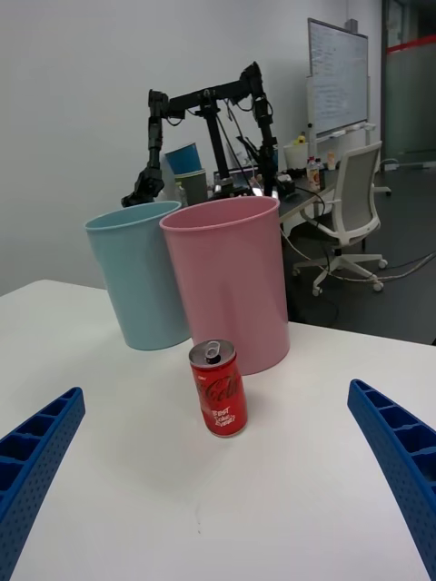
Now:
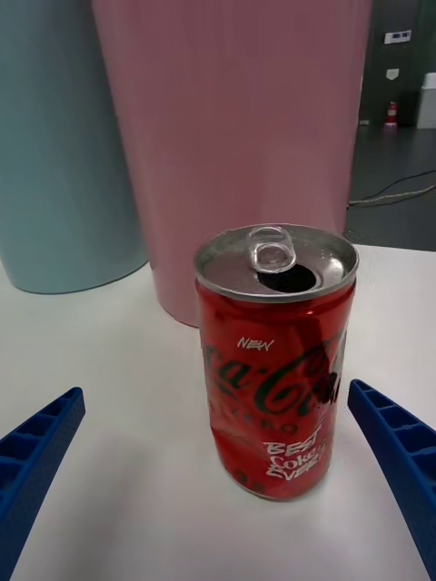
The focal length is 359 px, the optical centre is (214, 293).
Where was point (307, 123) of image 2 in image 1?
[245, 292]
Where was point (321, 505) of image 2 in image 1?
[236, 440]
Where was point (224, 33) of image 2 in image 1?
[208, 269]
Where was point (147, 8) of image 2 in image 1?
[183, 259]
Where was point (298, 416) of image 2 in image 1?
[218, 401]
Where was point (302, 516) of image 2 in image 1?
[229, 442]
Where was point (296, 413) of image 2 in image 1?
[217, 400]
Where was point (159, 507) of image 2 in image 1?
[181, 437]
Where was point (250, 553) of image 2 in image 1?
[208, 450]
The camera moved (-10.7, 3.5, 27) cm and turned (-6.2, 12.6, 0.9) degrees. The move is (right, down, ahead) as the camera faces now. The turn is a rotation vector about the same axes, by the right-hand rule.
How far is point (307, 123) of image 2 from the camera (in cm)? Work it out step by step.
Same point in image 1: (245, 292)
Lens distortion: small
With the camera's turn undone = (245, 292) rotated by (6.2, -12.6, -0.9) degrees = (165, 253)
Parallax in x = 165 - 307 = -142 px
Pixels from centre = 165 - 214 = -49 px
Depth = (focal length · move right - pixels from centre · move ahead) / parallax = (359 · (-10.7) - (-49) · 27) / (-142) = (-3841.3 - (-1323)) / (-142) = -2518.3 / (-142) = 17.7 cm
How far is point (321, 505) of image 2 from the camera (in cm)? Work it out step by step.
Same point in image 1: (236, 440)
Lens distortion: small
With the camera's turn undone = (236, 440) rotated by (6.2, -12.6, -0.9) degrees = (159, 398)
Parallax in x = 159 - 321 = -162 px
Pixels from centre = 159 - 214 = -55 px
Depth = (focal length · move right - pixels from centre · move ahead) / parallax = (359 · (-10.7) - (-55) · 27) / (-162) = (-3841.3 - (-1485)) / (-162) = -2356.3 / (-162) = 14.5 cm
